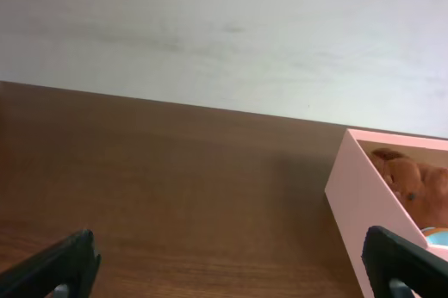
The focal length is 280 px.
Operator: Give the depth of the box at [365, 206] relative to the camera.
Robot: 292 millimetres.
Operator: Given the gripper's current pointing direction, how far ahead of the fingertips is the plush?
Robot: 174 millimetres.
Operator: How far left/right must the TCP travel to sit in line with the plush?
Robot: 216 millimetres right.
Operator: can u tell if the box at [365, 206] is left or right of gripper
Robot: Right.
